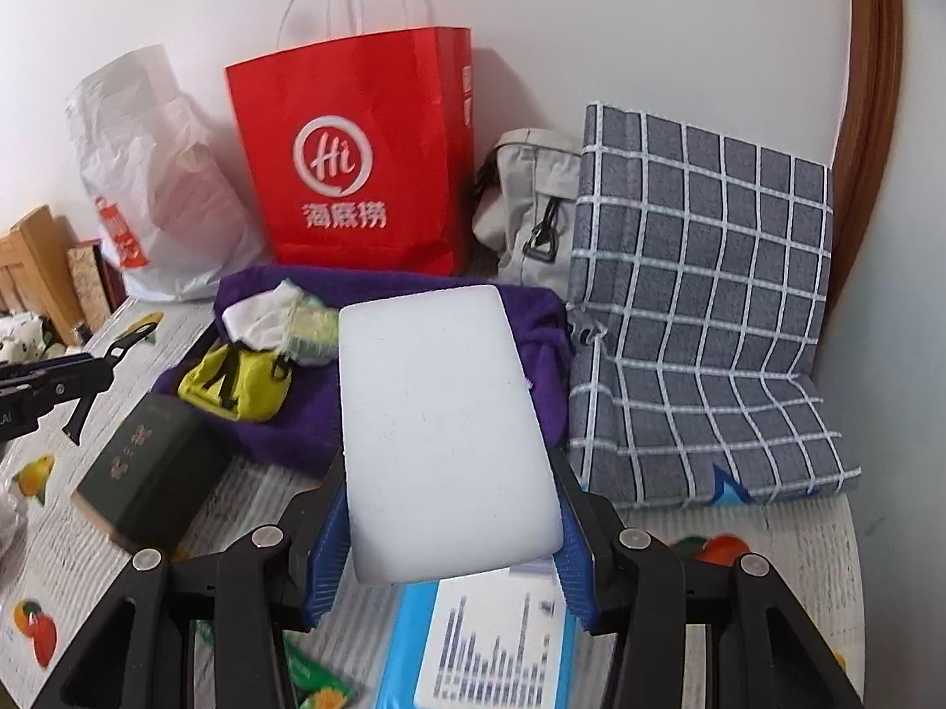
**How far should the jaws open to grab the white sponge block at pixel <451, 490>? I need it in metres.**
Close to 0.049 metres.

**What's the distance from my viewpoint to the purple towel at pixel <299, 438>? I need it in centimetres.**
The camera is 27.7 centimetres from the purple towel at pixel <299, 438>.

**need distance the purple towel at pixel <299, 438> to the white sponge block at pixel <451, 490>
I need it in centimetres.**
I'd say 21.4 centimetres.

